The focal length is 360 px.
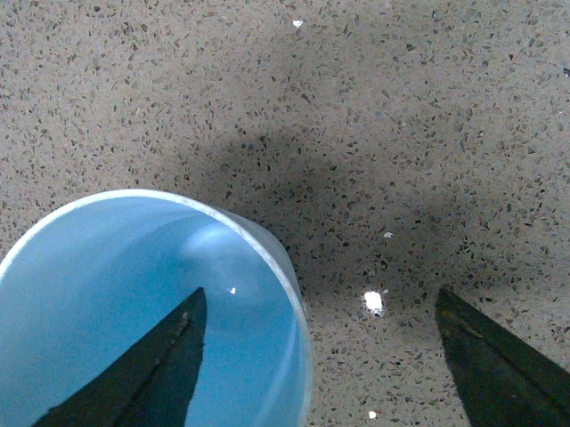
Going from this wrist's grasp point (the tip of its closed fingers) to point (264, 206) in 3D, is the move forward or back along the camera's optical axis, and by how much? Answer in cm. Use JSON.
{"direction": "forward", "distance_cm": 5.1}

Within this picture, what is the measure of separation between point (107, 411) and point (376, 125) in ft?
0.429

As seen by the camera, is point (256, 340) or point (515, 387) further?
point (256, 340)

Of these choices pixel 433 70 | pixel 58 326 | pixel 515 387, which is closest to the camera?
pixel 515 387

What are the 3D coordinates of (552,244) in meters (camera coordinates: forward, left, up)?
(0.141, -0.108, -0.011)

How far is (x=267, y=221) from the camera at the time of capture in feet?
0.498

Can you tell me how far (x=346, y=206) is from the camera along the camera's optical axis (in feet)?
0.487

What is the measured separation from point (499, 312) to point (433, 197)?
5.4cm

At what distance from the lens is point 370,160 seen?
147mm

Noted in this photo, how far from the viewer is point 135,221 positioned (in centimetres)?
10.1

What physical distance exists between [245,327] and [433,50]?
0.140 m

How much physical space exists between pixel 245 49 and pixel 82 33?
0.075 meters

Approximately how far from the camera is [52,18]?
158mm

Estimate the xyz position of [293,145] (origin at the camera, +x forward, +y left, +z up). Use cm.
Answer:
(15.0, -0.3, 3.1)

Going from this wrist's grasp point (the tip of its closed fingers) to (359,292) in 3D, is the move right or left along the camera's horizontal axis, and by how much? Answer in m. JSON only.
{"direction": "right", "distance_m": 0.023}

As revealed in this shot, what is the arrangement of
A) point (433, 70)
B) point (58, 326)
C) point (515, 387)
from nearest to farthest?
1. point (515, 387)
2. point (58, 326)
3. point (433, 70)

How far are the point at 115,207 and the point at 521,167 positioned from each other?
0.148 meters

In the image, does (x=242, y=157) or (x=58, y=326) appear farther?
(x=242, y=157)

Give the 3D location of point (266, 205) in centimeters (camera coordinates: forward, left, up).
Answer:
(15.1, 0.8, 0.5)

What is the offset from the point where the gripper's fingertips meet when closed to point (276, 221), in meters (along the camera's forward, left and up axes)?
(0.051, 0.012, 0.021)

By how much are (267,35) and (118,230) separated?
10.3 centimetres

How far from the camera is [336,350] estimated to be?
0.151 m

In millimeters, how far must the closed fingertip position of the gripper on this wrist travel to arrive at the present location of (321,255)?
51

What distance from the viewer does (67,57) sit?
0.518 feet

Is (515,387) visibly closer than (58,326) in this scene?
Yes

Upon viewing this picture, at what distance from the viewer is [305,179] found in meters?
0.150

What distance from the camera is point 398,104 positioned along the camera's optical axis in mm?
145
